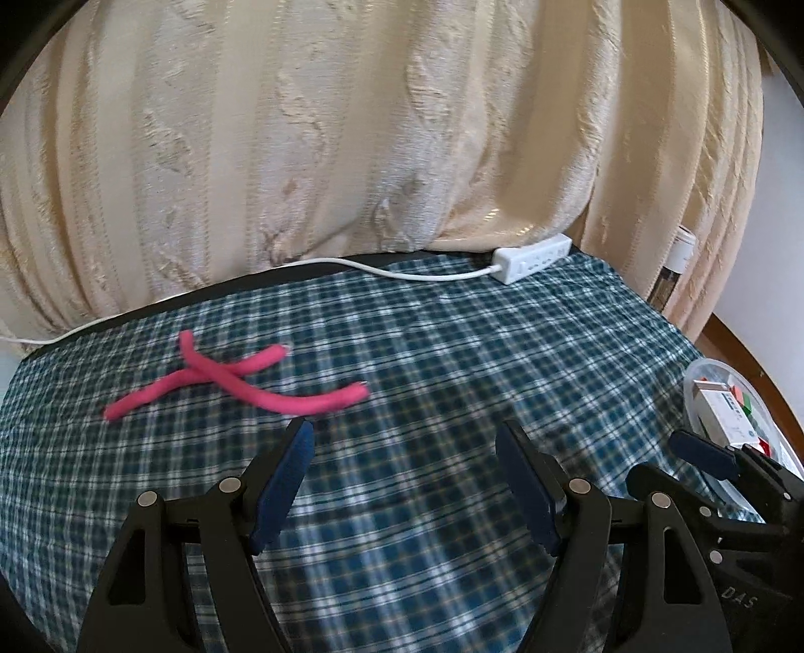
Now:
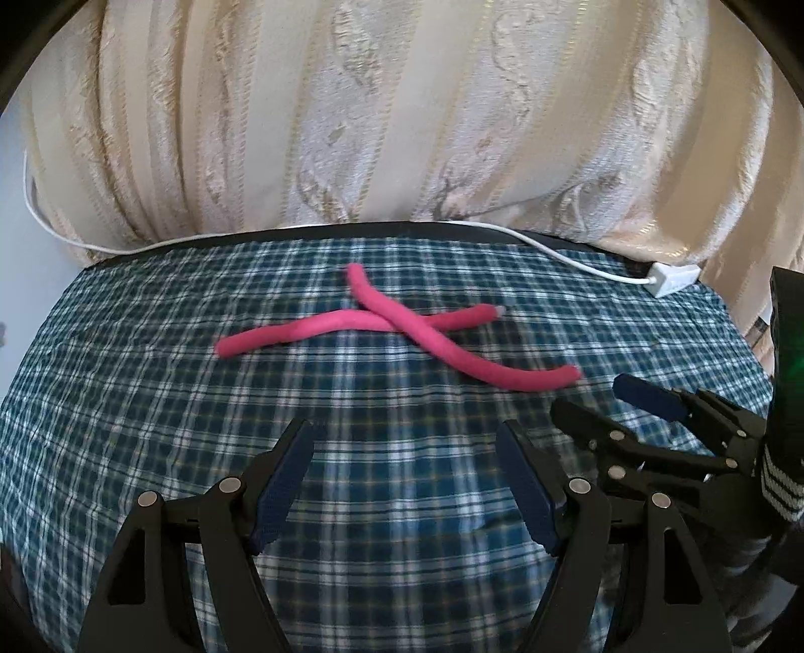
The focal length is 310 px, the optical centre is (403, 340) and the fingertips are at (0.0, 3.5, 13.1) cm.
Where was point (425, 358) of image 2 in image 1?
[234, 399]
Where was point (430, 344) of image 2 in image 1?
[229, 389]
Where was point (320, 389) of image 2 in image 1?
[166, 435]
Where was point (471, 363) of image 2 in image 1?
[259, 399]
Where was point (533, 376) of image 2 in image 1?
[314, 400]
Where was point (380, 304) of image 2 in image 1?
[197, 361]
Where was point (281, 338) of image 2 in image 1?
[143, 400]
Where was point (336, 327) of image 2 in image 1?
[175, 385]
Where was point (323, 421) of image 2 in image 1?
[167, 457]
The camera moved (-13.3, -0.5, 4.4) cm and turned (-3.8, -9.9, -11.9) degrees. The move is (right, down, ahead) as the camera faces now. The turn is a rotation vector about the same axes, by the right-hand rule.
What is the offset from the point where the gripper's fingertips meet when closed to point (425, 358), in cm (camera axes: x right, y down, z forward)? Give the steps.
Same point in image 1: (234, 399)
Lens distortion: too large to triangulate
Depth by eye ≈ 23.2 cm
Right of the camera = (x − centre x) × depth / focal length = (425 − 403) × 23.2 / 310 = 1.6 cm
Down from the camera = (y − centre y) × depth / focal length = (358 − 340) × 23.2 / 310 = 1.3 cm
From the fingertips = (right, down, depth) − fingertips = (1.6, 1.3, 23.2) − (0.0, 3.5, 13.1) = (1.6, -2.2, 10.1) cm
Between the fingers? no
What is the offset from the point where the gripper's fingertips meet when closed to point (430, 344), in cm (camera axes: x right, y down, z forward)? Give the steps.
Same point in image 1: (229, 389)
Lens distortion: too large to triangulate
Depth by eye ≈ 22.0 cm
Right of the camera = (x − centre x) × depth / focal length = (430 − 403) × 22.0 / 310 = 1.9 cm
Down from the camera = (y − centre y) × depth / focal length = (344 − 340) × 22.0 / 310 = 0.3 cm
From the fingertips = (right, down, depth) − fingertips = (1.9, 0.3, 22.0) − (0.0, 3.5, 13.1) = (1.9, -3.2, 8.9) cm
Between the fingers? no
